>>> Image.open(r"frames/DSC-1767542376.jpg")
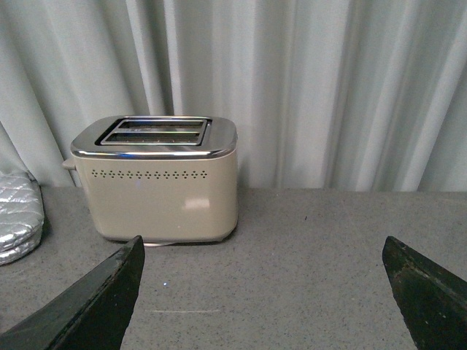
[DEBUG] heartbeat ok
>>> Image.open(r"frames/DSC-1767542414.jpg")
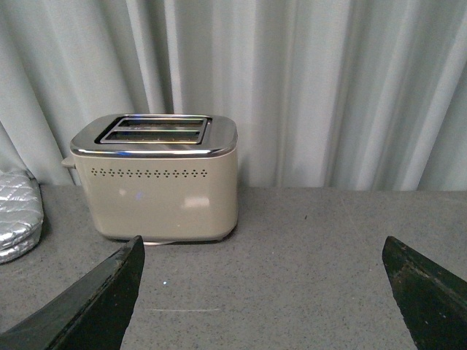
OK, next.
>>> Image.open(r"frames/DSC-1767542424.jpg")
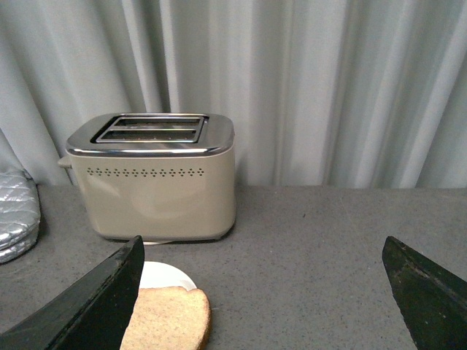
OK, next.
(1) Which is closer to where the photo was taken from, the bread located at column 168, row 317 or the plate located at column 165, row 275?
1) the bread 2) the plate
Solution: 1
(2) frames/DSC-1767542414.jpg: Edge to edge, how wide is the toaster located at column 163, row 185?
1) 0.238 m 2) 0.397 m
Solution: 1
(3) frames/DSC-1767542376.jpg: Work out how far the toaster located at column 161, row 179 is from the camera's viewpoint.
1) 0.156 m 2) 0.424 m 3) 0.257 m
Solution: 2
